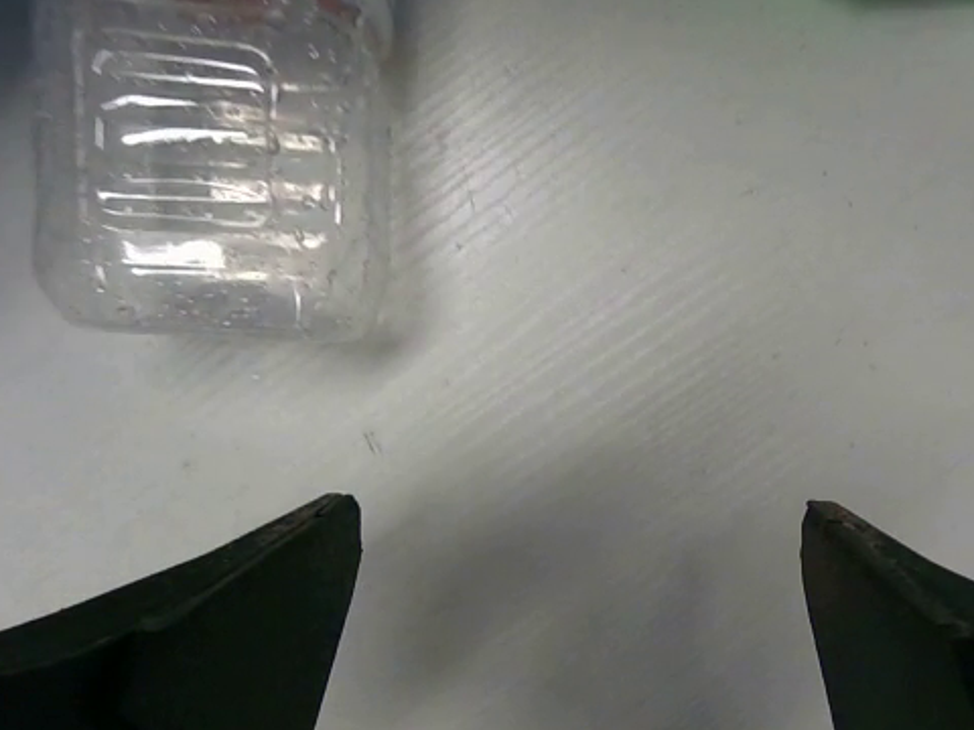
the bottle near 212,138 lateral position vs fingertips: 6.8 cm left.
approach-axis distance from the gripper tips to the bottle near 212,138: 5.1 cm.
